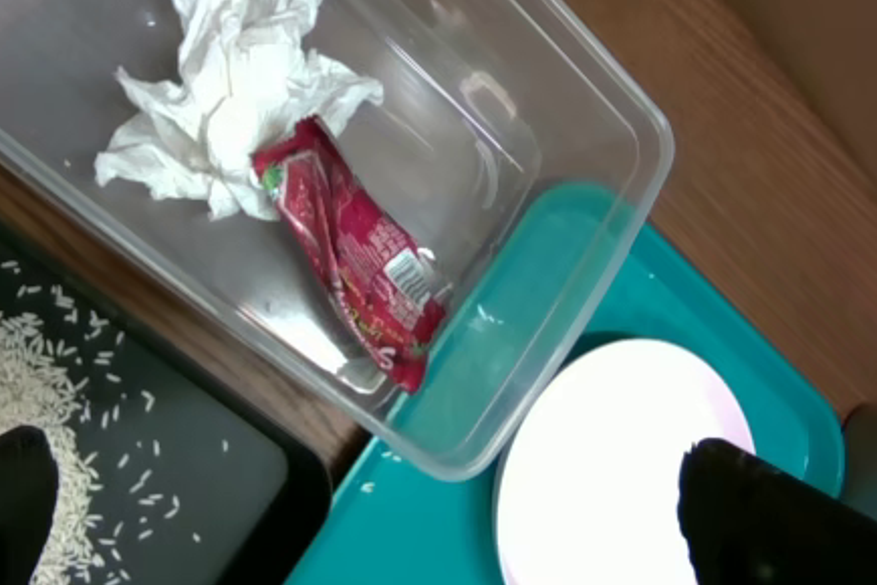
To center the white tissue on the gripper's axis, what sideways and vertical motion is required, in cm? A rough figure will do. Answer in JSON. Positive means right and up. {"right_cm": -5, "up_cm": 1}
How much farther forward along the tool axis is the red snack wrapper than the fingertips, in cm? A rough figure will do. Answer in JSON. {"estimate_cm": 20}
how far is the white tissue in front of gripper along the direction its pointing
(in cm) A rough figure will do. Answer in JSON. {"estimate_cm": 20}
